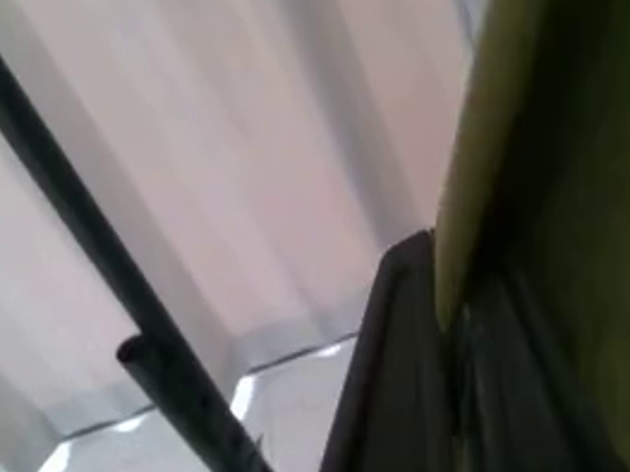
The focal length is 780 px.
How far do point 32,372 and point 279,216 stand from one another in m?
0.56

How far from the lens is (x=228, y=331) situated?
1.45 meters

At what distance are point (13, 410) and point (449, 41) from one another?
102.6cm

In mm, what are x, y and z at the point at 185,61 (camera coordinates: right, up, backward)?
(-178, 243, -1115)

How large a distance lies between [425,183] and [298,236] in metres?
0.23

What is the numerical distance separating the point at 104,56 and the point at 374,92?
0.38 m

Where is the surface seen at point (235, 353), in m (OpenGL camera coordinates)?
(-0.144, -0.222, -1.458)

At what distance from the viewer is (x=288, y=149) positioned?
1.22 meters

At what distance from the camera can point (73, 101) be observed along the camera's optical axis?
3.730ft

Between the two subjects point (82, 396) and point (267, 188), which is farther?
point (82, 396)

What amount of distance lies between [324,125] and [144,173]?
0.979 feet

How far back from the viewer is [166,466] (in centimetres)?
139.8

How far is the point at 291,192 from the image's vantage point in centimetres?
127.2

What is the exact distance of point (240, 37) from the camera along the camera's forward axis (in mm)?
1096

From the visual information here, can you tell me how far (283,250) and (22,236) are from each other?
41.6 centimetres

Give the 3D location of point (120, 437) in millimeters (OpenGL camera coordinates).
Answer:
(-366, -386, -1488)

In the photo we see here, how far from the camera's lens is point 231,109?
1.17 m

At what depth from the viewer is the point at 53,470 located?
1.49 metres

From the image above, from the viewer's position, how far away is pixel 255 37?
109.2 cm
